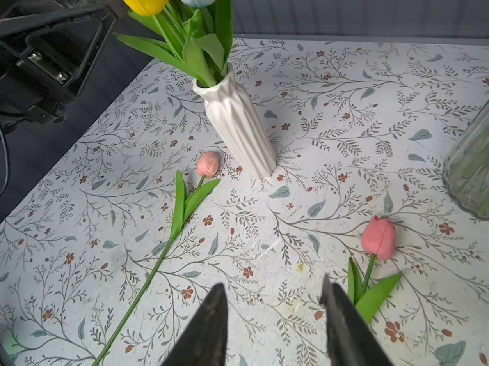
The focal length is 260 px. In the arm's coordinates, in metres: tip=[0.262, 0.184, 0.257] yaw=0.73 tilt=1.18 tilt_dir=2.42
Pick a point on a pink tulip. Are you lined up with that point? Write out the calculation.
Pink tulip: at (377, 239)
Where the gripper would land, going straight down: (341, 355)
Error right in the picture ≈ 0.056 m
Error up in the picture ≈ 0.096 m
Picture right, in the arm's axes = (cos(yaw), sin(yaw)) = (cos(0.73), sin(0.73)) = (0.745, 0.667)
Picture up, in the arm's axes = (-sin(yaw), cos(yaw)) = (-0.667, 0.745)
Move = error right × picture right + error up × picture up = 0.056 × (0.745, 0.667) + 0.096 × (-0.667, 0.745) = (-0.022, 0.109) m
Target = tip + move = (0.262, 0.184) + (-0.022, 0.109) = (0.240, 0.293) m
Length of the move = √((-0.022)² + 0.109²) = 0.111 m
Lined up (within 0.02 m)? 0.111 ≥ 0.02, so no
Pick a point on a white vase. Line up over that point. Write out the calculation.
White vase: at (229, 106)
Where the gripper would land, going straight down: (341, 355)
Error right in the picture ≈ -0.089 m
Error up in the picture ≈ 0.215 m
Picture right, in the arm's axes = (cos(yaw), sin(yaw)) = (cos(0.73), sin(0.73)) = (0.745, 0.667)
Picture up, in the arm's axes = (-sin(yaw), cos(yaw)) = (-0.667, 0.745)
Move = error right × picture right + error up × picture up = -0.089 × (0.745, 0.667) + 0.215 × (-0.667, 0.745) = (-0.210, 0.101) m
Target = tip + move = (0.262, 0.184) + (-0.210, 0.101) = (0.052, 0.285) m
Length of the move = √((-0.210)² + 0.101²) = 0.233 m
Lined up to begin with (within 0.02 m)? 0.233 ≥ 0.02, so no
